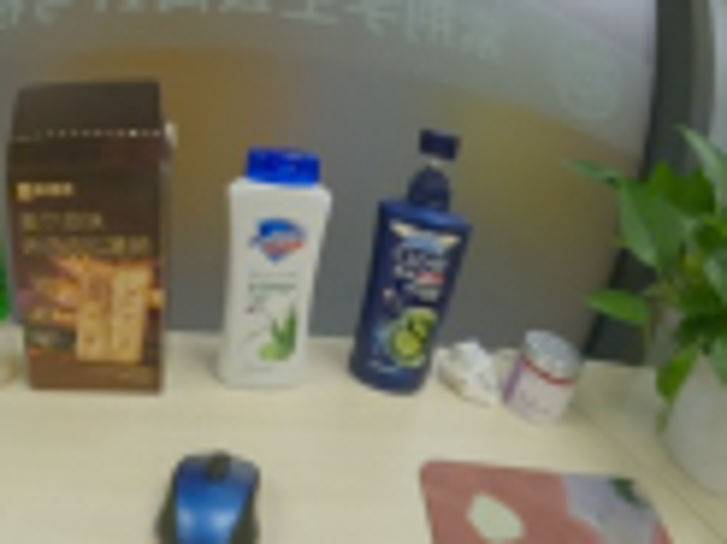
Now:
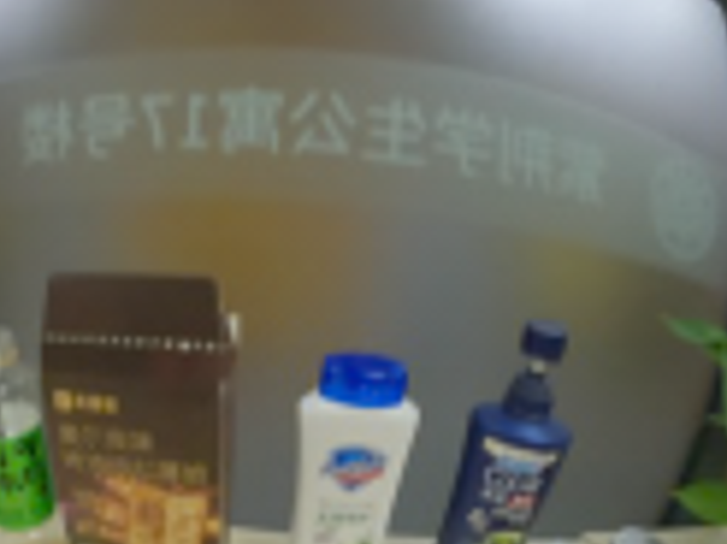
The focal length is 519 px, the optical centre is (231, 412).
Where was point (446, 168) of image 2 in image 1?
[357, 25]
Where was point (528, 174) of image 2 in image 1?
[433, 33]
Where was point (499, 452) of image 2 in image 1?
[406, 233]
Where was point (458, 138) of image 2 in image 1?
[368, 2]
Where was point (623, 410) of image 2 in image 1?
[531, 246]
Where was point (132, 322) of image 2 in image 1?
[88, 118]
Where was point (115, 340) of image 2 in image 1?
[73, 133]
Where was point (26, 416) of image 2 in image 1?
out of view
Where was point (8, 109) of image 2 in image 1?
out of view
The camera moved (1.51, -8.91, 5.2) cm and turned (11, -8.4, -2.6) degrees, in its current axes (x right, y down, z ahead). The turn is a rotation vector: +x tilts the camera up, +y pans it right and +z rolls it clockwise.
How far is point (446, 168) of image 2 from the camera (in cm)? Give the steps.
Match in image 1: (357, 25)
Lens distortion: too large to triangulate
Depth ≈ 41.0 cm
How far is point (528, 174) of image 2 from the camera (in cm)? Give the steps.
Match in image 1: (433, 33)
Lens distortion: too large to triangulate
Depth ≈ 39.4 cm
